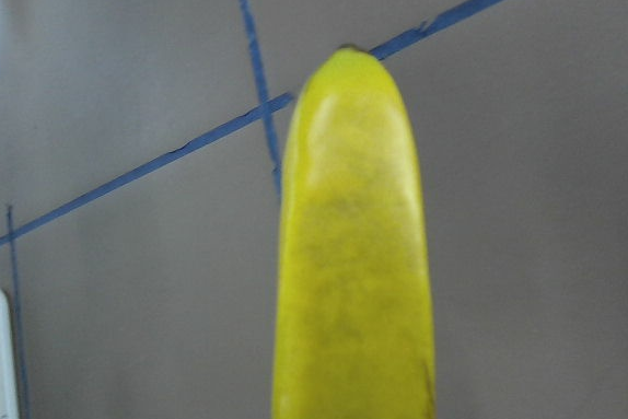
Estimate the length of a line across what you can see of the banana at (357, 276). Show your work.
True span ~ 3.6 cm
Edges: (279, 276), (428, 276)
Span in the image = 428 - 279 = 149 px
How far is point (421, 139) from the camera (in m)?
0.316
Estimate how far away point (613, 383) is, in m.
0.254
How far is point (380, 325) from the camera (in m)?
0.112
